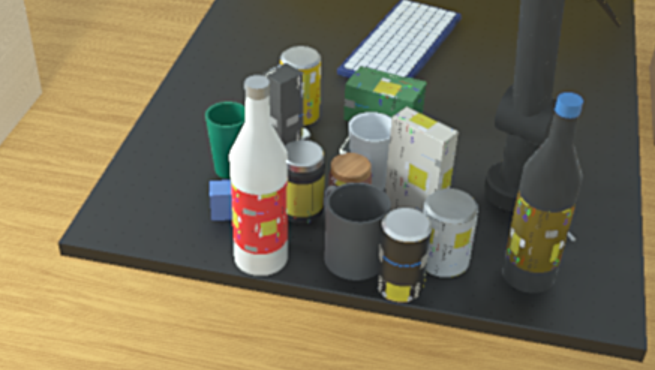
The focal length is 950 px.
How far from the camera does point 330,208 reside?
1308 millimetres

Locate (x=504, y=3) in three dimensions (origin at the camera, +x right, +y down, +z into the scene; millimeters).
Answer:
(365, -374, 1995)

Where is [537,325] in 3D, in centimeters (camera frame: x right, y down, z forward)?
(28.6, 19.2, 129.6)

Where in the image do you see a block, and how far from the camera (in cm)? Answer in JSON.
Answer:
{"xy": [221, 199], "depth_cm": 142.0}

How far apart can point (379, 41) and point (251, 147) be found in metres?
0.68

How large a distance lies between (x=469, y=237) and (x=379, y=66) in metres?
0.53

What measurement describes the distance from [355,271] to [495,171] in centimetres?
30.8

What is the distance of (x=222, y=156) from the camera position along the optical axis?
58.71 inches

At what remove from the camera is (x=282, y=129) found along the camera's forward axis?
1.40 meters

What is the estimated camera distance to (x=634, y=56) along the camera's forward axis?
6.065ft

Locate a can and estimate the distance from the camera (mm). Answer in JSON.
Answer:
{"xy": [450, 231], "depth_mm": 1303}

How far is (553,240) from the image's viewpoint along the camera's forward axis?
1284 mm

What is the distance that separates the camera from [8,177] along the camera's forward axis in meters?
2.76

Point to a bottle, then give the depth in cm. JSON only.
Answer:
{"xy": [260, 187], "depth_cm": 125.4}

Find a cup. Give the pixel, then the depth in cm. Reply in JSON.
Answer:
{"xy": [224, 132], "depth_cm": 145.5}

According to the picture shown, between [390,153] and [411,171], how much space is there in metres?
0.04

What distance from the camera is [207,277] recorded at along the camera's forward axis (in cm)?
137.3

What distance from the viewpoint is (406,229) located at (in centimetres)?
125.7
